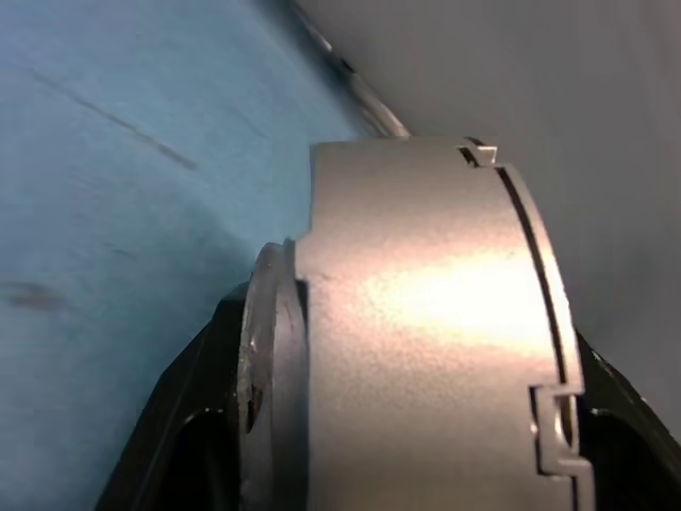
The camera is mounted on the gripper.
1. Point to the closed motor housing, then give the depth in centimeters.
(427, 341), 6.1 cm
